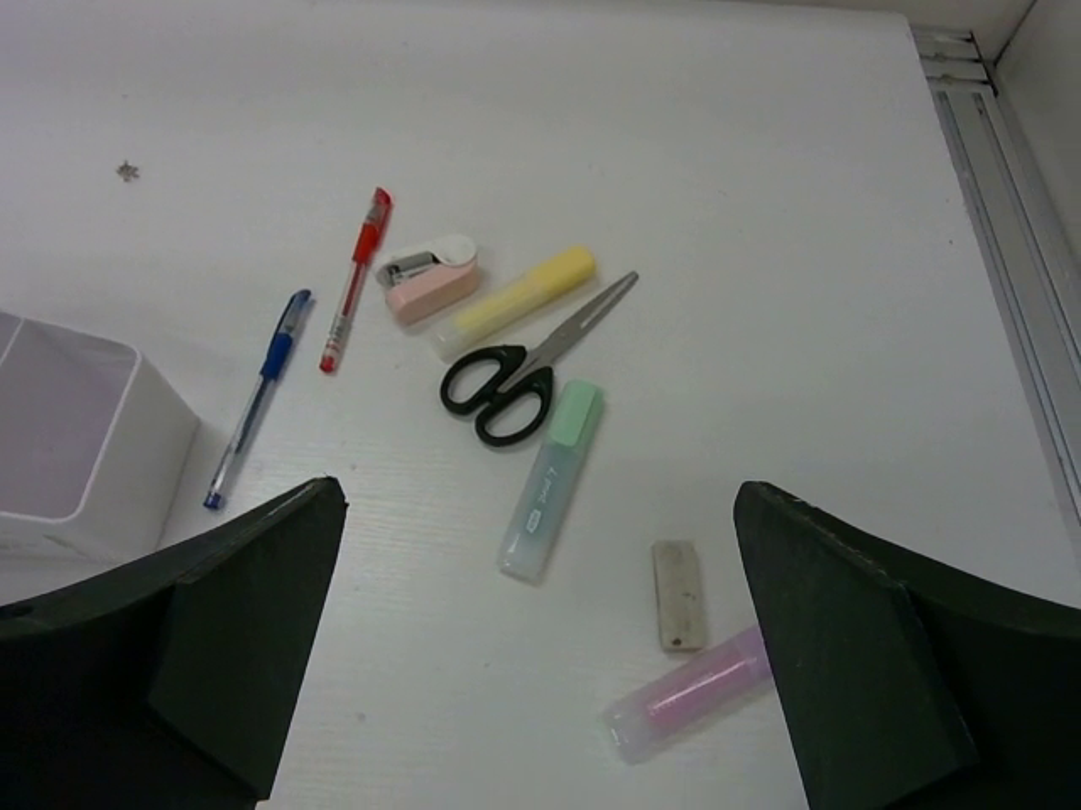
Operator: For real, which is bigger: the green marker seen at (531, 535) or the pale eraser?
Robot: the green marker
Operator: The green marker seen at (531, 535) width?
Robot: 25mm
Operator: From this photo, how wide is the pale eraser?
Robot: 22mm
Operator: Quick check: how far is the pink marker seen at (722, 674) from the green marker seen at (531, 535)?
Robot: 114mm
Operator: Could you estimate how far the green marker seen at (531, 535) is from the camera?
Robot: 348mm
